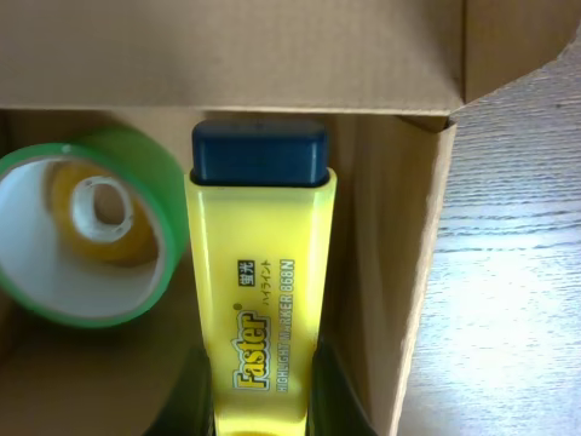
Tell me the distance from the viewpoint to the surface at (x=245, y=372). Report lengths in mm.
86 millimeters
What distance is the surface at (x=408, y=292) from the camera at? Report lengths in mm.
130 millimeters
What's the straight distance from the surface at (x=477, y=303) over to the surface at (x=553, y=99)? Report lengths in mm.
121 millimeters
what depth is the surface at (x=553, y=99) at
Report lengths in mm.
205 millimeters
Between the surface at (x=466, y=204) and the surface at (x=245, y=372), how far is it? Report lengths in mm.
180 millimeters
